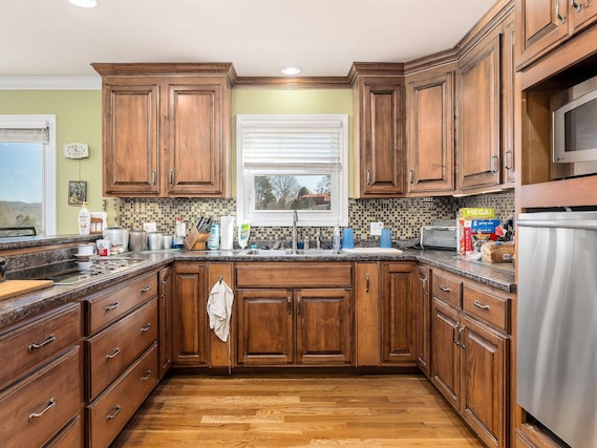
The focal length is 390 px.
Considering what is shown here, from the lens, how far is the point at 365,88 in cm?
316

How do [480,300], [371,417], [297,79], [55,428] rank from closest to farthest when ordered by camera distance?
[55,428] < [480,300] < [371,417] < [297,79]

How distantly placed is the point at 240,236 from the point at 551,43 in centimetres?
246

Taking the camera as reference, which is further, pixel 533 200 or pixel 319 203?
pixel 319 203

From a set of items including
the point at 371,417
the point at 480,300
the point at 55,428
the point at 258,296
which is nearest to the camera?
the point at 55,428

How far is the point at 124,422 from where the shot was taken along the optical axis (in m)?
1.90

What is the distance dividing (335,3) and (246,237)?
1857 millimetres

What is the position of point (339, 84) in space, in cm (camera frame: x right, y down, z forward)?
(36, -123, 344)

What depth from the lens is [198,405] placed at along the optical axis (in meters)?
2.38

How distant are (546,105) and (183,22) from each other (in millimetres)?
2103

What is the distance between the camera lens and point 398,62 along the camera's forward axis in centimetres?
312

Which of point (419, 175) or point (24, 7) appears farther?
point (419, 175)

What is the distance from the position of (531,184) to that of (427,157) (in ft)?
4.87

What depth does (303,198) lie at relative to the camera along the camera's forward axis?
3492mm

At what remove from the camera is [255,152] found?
11.3 ft

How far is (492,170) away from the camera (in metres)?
2.42

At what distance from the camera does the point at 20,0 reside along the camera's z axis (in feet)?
7.26

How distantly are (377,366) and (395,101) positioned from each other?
81.5 inches

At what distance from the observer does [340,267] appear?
9.21ft

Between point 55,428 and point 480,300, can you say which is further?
point 480,300

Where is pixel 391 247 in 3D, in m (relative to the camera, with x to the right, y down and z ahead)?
(0.80, 0.20, 3.38)

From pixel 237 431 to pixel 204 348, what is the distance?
2.59 feet

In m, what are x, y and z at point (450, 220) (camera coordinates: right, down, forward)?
(1.20, -0.03, 3.11)
